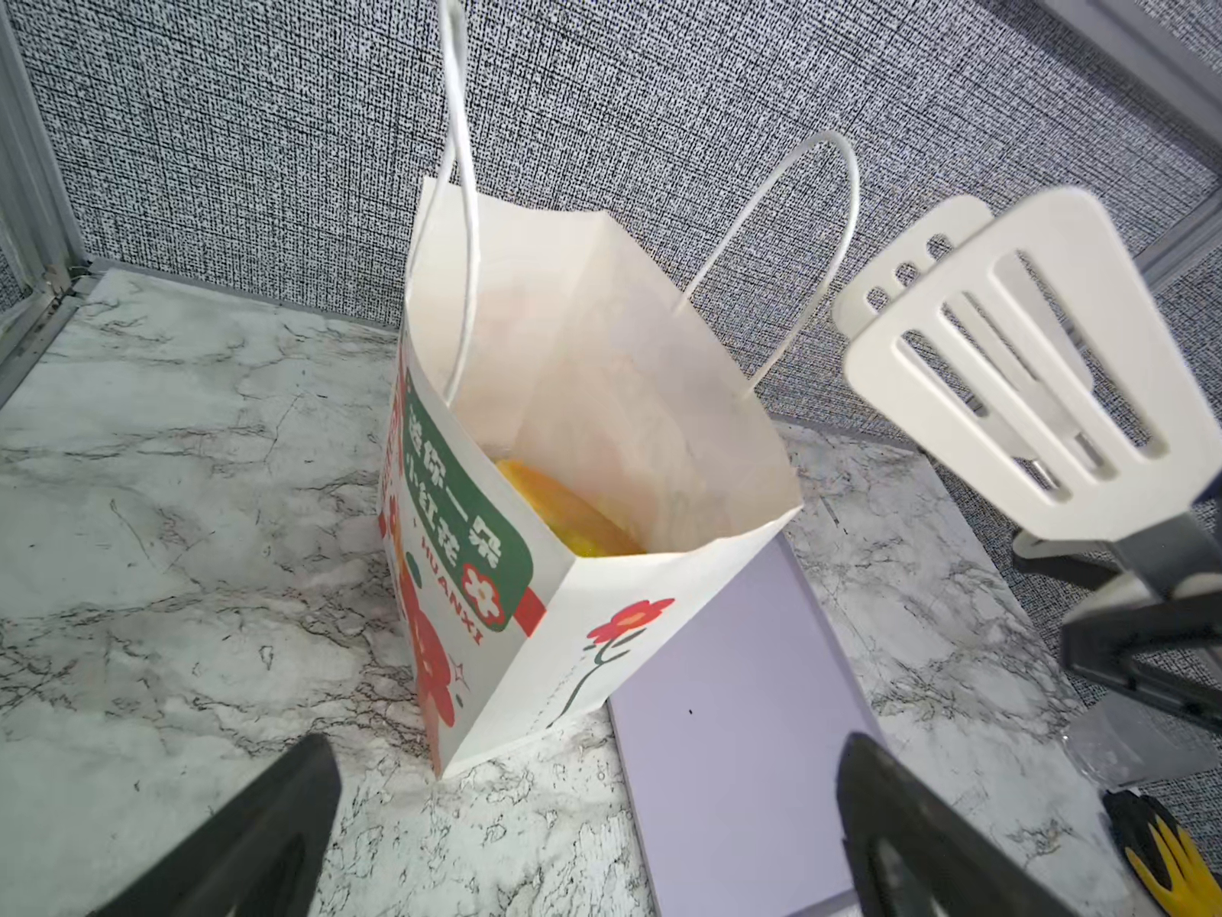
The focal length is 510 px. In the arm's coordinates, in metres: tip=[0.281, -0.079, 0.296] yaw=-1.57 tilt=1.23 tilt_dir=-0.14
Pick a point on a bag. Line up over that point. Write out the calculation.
Bag: at (603, 390)
Spot straight below the gripper: (394, 896)
Offset right in the image ≈ 0.056 m
Offset up in the image ≈ 0.230 m
Image right, in the arm's axes = (cos(yaw), sin(yaw)) = (cos(-1.57), sin(-1.57)) = (0.001, -1.000)
Image up, in the arm's axes = (-sin(yaw), cos(yaw)) = (1.000, 0.001)
Move = offset right × image right + offset up × image up = 0.056 × (0.001, -1.000) + 0.230 × (1.000, 0.001) = (0.230, -0.056) m
Target = tip + move = (0.281, -0.079) + (0.230, -0.056) = (0.511, -0.135) m
Distance to move = √(0.230² + (-0.056)²) = 0.237 m
Already lined up (within 0.02 m)? 0.237 ≥ 0.02, so no
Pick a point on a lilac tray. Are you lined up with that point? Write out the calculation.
Lilac tray: at (736, 714)
Spot straight below the gripper: (394, 896)
Offset right in the image ≈ 0.252 m
Offset up in the image ≈ 0.120 m
Image right, in the arm's axes = (cos(yaw), sin(yaw)) = (cos(-1.57), sin(-1.57)) = (0.001, -1.000)
Image up, in the arm's axes = (-sin(yaw), cos(yaw)) = (1.000, 0.001)
Move = offset right × image right + offset up × image up = 0.252 × (0.001, -1.000) + 0.120 × (1.000, 0.001) = (0.120, -0.252) m
Target = tip + move = (0.281, -0.079) + (0.120, -0.252) = (0.401, -0.331) m
Distance to move = √(0.120² + (-0.252)²) = 0.279 m
Lined up (within 0.02 m)? 0.279 ≥ 0.02, so no
